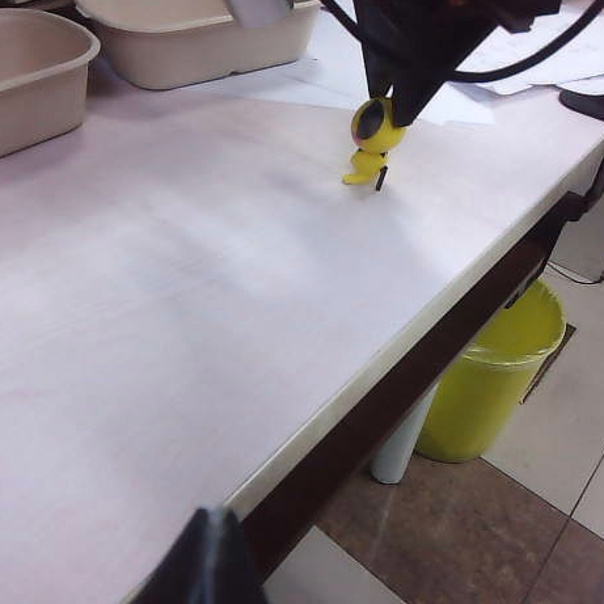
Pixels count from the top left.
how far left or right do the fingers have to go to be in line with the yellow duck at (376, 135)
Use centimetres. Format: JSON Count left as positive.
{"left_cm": -6.0}
